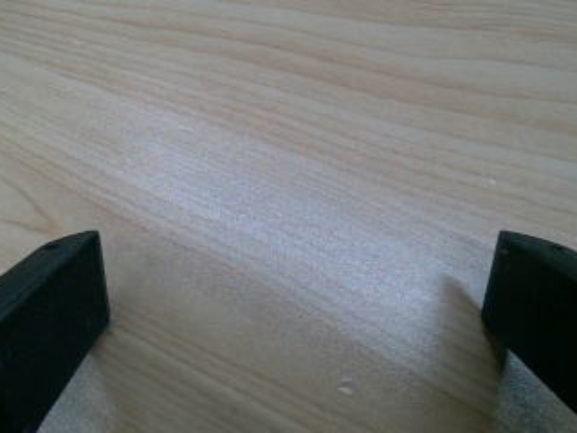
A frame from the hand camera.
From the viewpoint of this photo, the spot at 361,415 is 9 cm away.
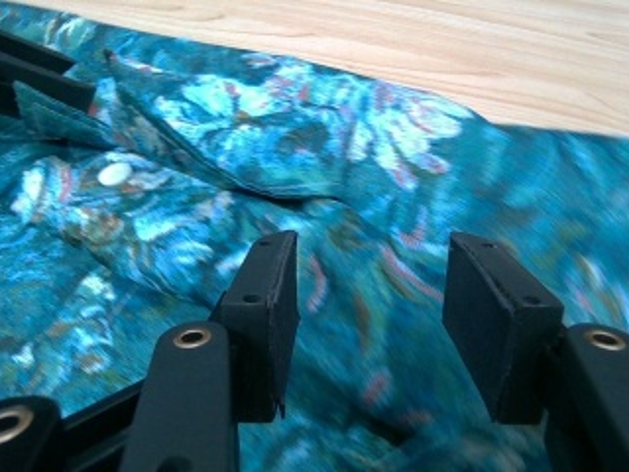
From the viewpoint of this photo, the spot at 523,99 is 21 cm away.
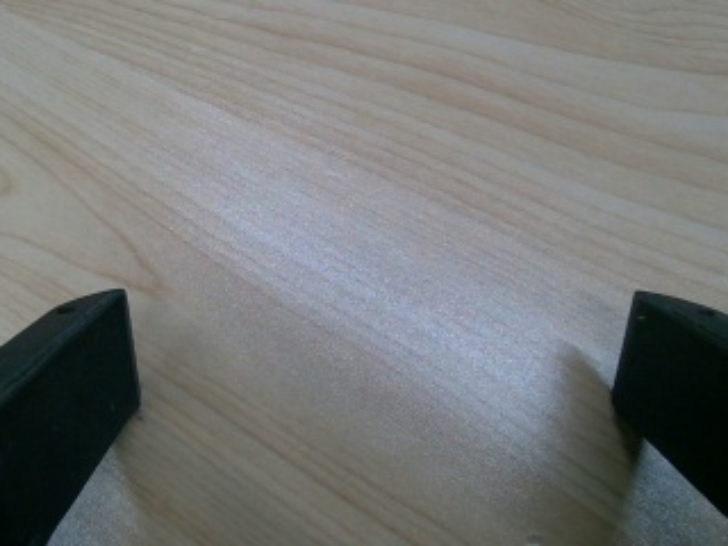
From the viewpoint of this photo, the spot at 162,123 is 12 cm away.
